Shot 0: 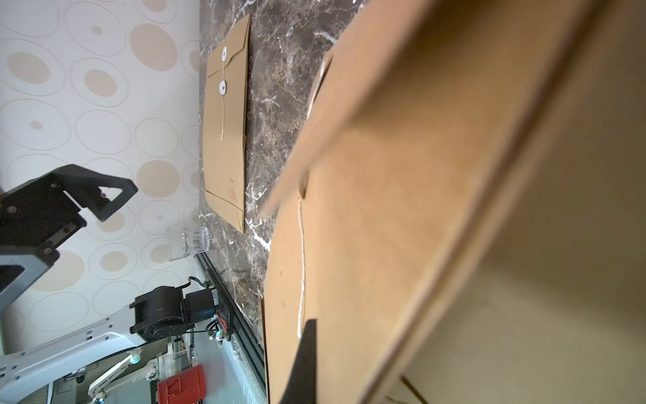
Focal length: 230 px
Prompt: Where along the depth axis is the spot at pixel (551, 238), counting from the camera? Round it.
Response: ~4 in

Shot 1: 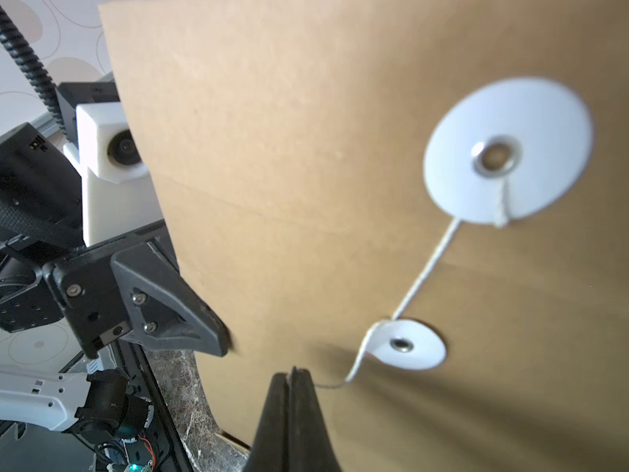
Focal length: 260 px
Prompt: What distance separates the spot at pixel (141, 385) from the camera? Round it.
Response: ~21 in

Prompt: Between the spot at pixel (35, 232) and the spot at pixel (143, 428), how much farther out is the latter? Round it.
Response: ~11 in

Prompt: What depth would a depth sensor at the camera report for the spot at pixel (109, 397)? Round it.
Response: ~16 in

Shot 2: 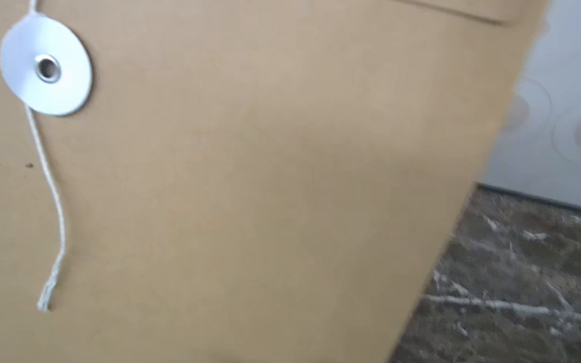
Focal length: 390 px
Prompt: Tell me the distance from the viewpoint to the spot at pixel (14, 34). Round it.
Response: ~4 in

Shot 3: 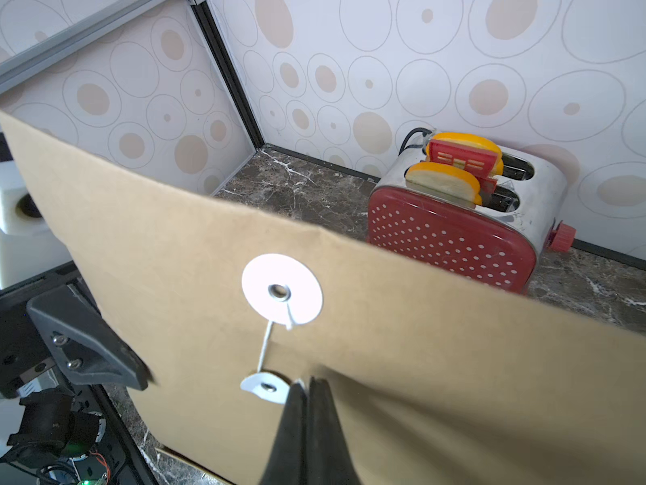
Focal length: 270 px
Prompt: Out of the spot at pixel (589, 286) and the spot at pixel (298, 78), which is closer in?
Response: The spot at pixel (589, 286)

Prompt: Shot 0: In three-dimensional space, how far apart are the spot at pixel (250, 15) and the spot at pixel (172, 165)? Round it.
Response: ~20 in

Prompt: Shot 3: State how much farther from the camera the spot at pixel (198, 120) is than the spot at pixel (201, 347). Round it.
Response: ~26 in

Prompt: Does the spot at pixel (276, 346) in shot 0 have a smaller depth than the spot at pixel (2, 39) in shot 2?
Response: No

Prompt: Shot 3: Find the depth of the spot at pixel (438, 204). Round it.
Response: ~15 in

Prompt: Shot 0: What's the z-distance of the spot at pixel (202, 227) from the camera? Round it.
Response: ~24 in

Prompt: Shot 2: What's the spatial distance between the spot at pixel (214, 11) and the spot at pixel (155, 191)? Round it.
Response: ~2 in

